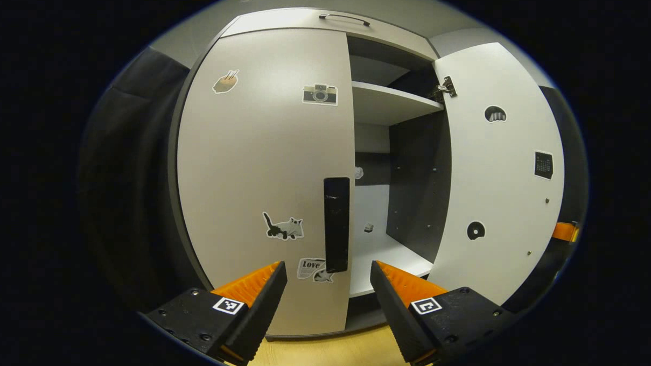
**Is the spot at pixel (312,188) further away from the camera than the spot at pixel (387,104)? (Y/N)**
N

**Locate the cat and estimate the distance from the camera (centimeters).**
(284,229), 22 centimeters

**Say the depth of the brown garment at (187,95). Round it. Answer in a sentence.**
No brown garment in view, so I can't say.

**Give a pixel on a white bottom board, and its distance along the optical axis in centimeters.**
(385,257), 41 centimeters

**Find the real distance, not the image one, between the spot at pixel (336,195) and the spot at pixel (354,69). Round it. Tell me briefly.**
Estimated: 47 centimeters.

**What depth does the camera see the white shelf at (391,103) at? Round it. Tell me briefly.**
Approximately 32 centimeters.

